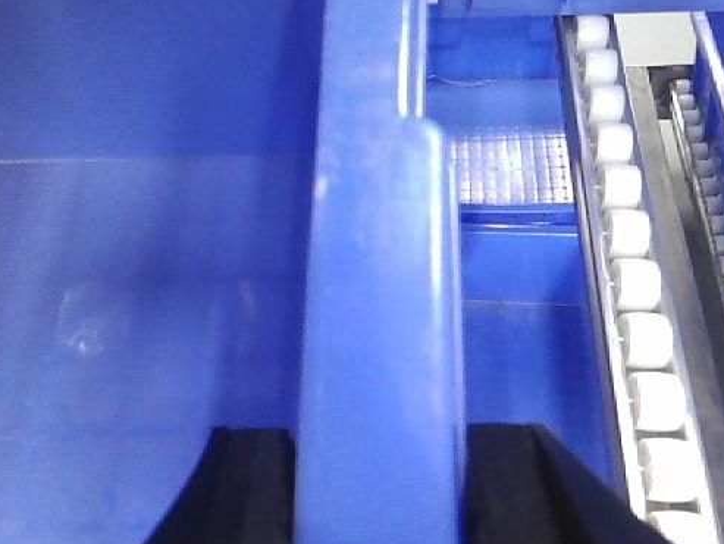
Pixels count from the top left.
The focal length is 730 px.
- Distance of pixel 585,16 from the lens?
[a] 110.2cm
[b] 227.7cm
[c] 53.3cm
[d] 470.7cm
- [c] 53.3cm
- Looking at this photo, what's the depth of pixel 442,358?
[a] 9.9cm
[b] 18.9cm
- [a] 9.9cm
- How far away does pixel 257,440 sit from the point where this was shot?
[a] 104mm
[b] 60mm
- [a] 104mm
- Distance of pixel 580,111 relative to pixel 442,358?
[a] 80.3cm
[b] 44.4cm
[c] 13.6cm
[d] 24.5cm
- [b] 44.4cm
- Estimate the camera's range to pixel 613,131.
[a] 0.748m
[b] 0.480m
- [b] 0.480m
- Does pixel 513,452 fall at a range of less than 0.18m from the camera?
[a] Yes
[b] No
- [a] Yes
